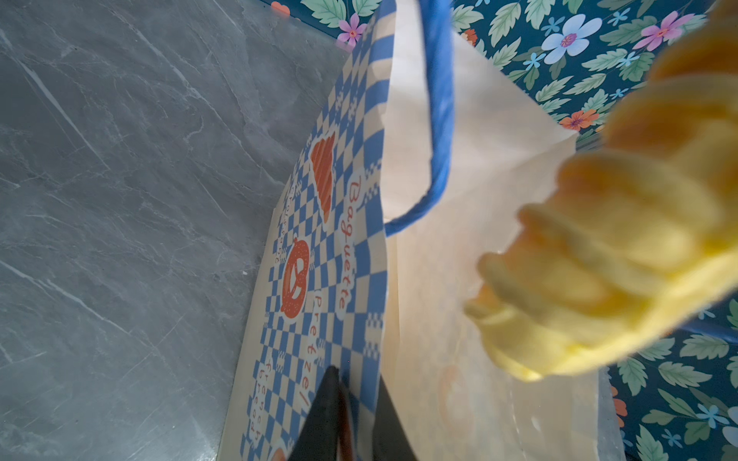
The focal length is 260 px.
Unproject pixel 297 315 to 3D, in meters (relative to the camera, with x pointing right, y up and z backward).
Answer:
(-0.035, -0.045, -0.149)

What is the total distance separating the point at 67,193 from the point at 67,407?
0.619 ft

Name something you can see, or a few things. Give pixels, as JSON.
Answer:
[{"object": "blue cord handle", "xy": [439, 119]}, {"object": "ridged yellow-orange pastry", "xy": [599, 256]}]

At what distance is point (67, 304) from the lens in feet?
0.79

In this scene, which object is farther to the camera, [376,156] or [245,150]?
[245,150]

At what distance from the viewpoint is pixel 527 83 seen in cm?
58.2

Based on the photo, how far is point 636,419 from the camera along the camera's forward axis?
609 mm

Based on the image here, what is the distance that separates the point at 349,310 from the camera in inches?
3.72

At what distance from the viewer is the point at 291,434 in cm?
11.9

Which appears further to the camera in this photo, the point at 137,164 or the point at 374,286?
the point at 137,164

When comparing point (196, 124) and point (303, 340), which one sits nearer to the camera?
point (303, 340)

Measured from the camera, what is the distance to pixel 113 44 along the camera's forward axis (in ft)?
1.03

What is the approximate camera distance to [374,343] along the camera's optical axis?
0.251 ft

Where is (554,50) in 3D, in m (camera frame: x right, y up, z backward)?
(0.389, 0.336, -0.513)

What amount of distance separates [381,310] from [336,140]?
85 millimetres

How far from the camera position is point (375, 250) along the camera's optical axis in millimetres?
86

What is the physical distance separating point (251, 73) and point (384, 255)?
415 mm

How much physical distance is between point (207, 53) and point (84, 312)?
1.088 ft
